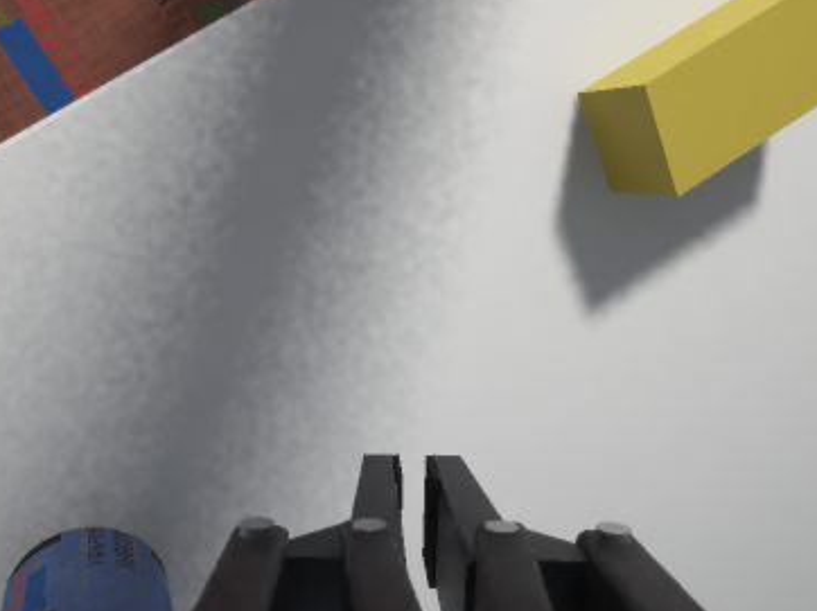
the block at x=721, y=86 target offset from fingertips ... Right 137 mm; up 117 mm; forward 180 mm.
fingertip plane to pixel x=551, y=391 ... 227 mm.
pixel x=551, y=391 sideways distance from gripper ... Right 86 mm.
